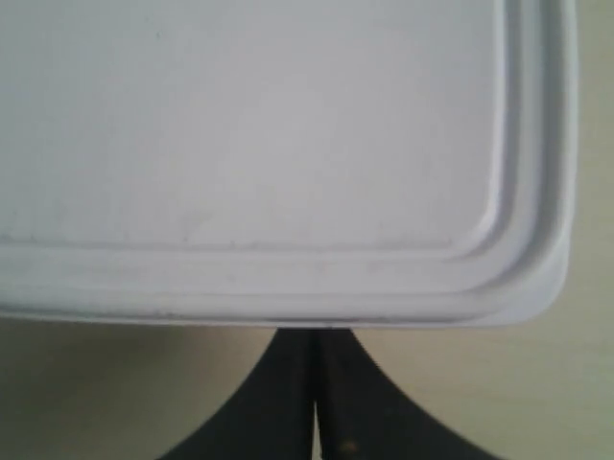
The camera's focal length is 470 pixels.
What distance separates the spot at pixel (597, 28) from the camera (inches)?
6.4

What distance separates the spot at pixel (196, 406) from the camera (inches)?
6.1

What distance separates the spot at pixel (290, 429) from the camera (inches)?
2.7

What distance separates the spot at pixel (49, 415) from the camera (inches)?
6.3

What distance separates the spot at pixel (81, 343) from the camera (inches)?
6.4

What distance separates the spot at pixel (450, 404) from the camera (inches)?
5.7

